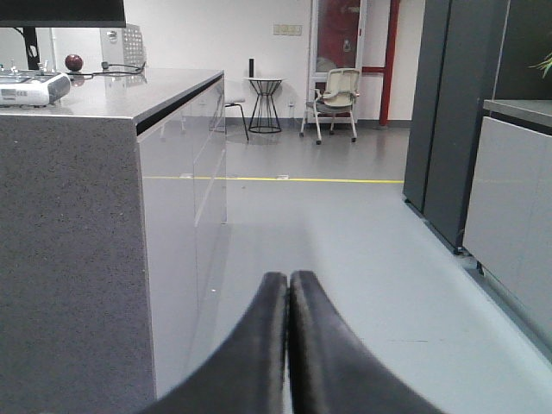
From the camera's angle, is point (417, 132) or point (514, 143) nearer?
point (514, 143)

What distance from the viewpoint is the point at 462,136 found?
7.519 feet

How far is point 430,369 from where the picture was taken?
1491mm

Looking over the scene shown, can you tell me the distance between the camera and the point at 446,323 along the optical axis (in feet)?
5.736

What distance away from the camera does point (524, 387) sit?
4.663 ft

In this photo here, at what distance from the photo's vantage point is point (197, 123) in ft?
4.778

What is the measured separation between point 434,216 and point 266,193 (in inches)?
49.03

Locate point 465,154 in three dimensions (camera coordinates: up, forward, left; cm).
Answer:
(17.5, 226.7, -105.6)

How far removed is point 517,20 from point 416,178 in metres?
1.206

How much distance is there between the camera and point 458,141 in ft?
7.673

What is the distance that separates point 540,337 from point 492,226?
52.3 centimetres

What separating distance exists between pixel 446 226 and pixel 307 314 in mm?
2617

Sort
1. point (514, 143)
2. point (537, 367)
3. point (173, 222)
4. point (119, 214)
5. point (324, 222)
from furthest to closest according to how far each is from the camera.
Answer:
point (324, 222) > point (514, 143) > point (537, 367) > point (173, 222) > point (119, 214)

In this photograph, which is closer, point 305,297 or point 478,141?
point 305,297

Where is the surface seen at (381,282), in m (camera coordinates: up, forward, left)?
(-0.454, 2.051, -0.557)

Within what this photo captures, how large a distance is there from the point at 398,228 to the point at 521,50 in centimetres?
118.3

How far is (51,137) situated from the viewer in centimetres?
71.9

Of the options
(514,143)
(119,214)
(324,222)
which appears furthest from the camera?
(324,222)

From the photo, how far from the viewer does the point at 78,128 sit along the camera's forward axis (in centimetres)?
71.9

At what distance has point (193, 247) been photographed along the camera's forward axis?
4.596 feet

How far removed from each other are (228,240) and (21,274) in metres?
1.712

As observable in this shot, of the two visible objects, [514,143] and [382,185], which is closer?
[514,143]

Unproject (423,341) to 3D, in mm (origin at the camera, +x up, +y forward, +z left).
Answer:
(-587, 1634, -600)
